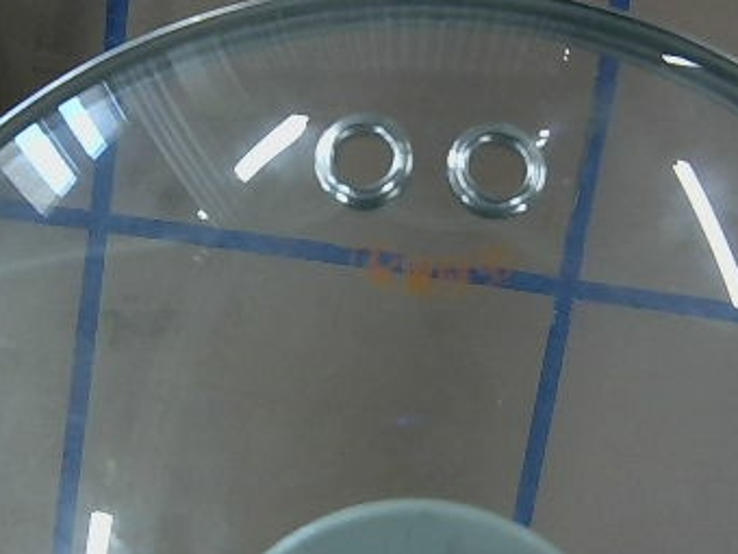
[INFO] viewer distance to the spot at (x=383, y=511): 0.149 m
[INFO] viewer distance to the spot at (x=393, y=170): 0.226 m
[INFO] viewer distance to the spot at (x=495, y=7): 0.186 m
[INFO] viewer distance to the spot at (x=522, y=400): 0.508 m
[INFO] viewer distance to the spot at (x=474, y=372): 0.497 m
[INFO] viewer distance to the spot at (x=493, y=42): 0.193 m
